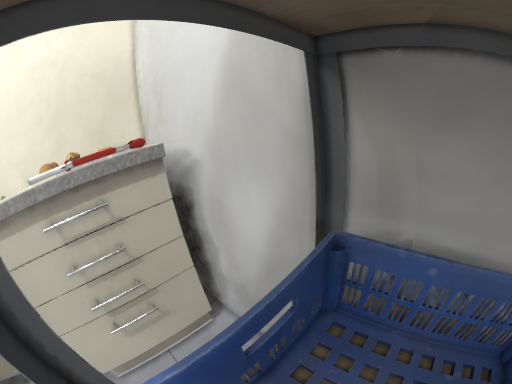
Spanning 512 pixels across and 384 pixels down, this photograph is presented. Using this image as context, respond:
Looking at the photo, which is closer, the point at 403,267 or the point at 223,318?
the point at 403,267

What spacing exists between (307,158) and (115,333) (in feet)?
2.685

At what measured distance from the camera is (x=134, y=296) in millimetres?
538

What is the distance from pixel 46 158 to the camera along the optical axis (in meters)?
0.605

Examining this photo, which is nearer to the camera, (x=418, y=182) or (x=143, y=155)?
(x=418, y=182)

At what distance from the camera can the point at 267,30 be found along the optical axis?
0.186 m

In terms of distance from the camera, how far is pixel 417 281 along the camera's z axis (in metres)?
0.189

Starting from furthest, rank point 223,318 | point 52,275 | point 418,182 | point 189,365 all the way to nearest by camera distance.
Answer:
point 223,318, point 52,275, point 418,182, point 189,365

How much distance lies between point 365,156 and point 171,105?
0.660 m

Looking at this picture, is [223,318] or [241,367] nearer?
[241,367]

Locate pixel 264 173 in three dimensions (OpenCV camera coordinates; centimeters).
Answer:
(1.9, -4.1, 45.1)

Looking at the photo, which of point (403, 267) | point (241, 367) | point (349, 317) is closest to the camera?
point (241, 367)

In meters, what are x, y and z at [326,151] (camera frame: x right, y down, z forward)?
(0.117, -0.067, 0.322)

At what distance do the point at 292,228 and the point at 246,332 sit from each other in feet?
1.012

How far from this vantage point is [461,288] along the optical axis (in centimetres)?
14.1

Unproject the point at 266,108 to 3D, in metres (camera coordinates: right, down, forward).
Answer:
(0.021, -0.166, 0.384)

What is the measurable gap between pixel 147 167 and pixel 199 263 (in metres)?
0.642

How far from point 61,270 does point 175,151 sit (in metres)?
0.587

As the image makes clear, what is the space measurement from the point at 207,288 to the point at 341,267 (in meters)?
1.017

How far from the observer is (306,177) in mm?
377

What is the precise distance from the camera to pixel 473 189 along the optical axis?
16.9 centimetres

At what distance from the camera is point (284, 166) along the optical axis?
0.405m

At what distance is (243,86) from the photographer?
40.3 cm
